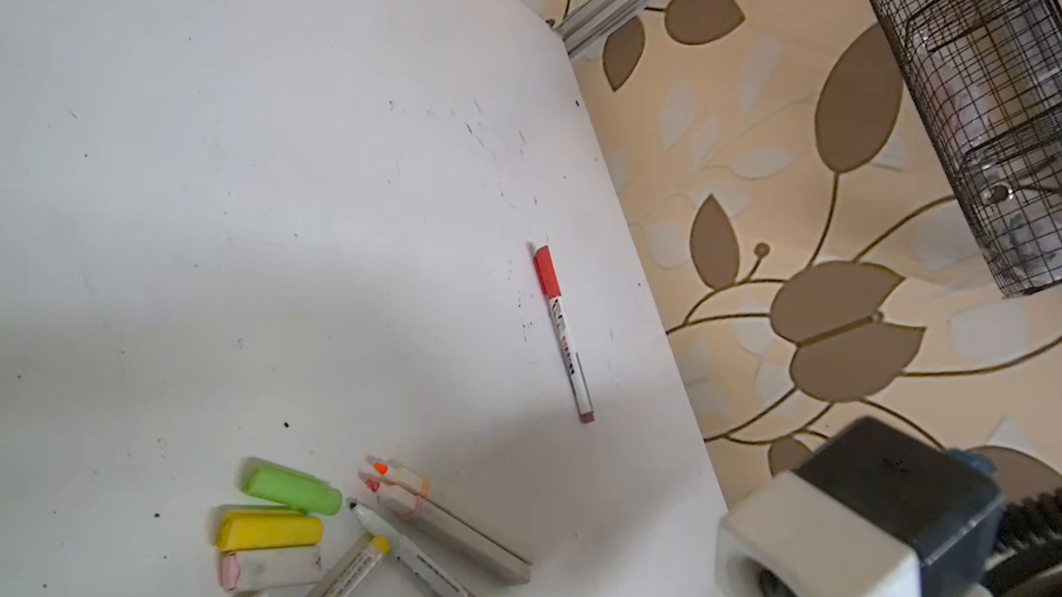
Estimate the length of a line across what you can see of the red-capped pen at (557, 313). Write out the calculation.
True size: about 13.9 cm
Edges: (539, 248), (588, 421)
Size in pixels = sqrt((588 - 539)^2 + (421 - 248)^2) = 180 px
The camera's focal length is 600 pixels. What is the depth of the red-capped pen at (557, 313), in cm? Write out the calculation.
Depth = focal length * true size / size in pixels = 600 * 13.9 / 180 = 46.3 cm
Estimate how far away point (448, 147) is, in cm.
45.3
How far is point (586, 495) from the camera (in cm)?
44.9
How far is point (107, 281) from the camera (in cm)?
21.9
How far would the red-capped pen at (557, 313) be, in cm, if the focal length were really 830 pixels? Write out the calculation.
Depth = focal length * true size / size in pixels = 830 * 13.9 / 180 = 64.1 cm
